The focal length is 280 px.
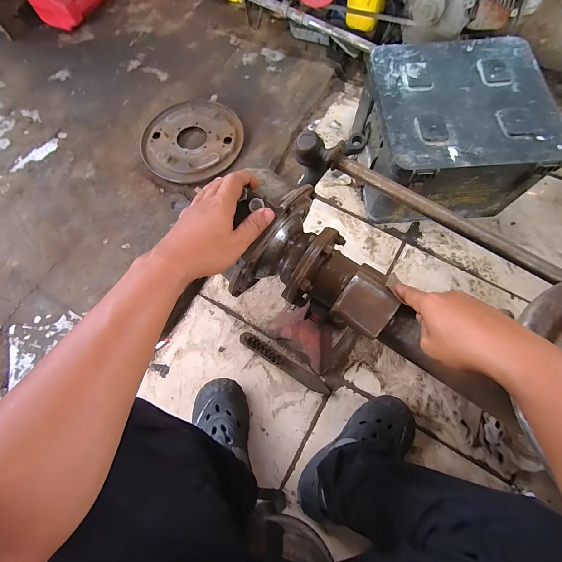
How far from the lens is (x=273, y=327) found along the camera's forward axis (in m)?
0.661

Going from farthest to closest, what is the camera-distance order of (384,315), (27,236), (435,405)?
(27,236) > (435,405) > (384,315)

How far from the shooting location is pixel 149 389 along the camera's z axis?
64.0 centimetres

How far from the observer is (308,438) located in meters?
0.608

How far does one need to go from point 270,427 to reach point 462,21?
3.575 ft

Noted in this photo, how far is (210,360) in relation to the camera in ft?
2.168

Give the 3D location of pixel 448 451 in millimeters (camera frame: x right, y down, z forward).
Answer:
(354, 360, 594)

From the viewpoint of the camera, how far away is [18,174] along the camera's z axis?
31.48 inches

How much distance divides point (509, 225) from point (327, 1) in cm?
79.0

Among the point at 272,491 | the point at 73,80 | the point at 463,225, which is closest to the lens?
the point at 463,225

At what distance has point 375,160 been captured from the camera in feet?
2.246

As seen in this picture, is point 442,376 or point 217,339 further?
point 217,339

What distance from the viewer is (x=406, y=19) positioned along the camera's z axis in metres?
0.747

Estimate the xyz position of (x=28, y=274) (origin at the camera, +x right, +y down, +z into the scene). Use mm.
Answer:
(-642, -17, 716)

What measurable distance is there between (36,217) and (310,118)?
82.5cm

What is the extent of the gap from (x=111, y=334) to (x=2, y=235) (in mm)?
808

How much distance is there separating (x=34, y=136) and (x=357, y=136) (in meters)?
0.955

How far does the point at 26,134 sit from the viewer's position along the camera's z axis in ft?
2.745

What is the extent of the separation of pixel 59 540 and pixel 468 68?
97.1cm

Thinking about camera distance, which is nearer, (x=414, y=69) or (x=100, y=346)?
(x=100, y=346)

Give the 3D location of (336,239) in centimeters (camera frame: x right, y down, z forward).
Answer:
(8.1, -6.1, 41.4)

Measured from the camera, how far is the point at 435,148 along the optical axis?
0.581 metres

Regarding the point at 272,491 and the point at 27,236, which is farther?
the point at 27,236
